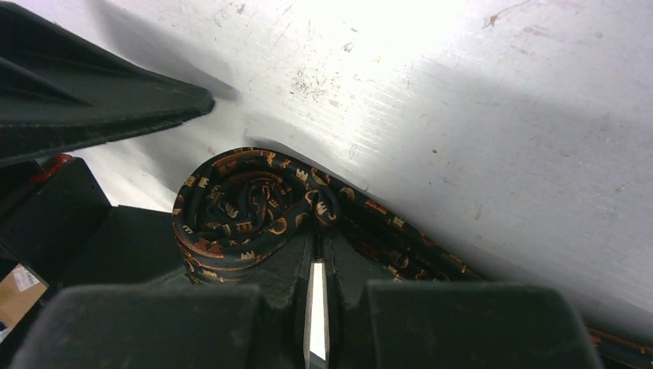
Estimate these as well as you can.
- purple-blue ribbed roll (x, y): not in this picture
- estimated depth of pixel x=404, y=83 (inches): 4
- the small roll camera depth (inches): 5
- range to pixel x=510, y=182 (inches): 4
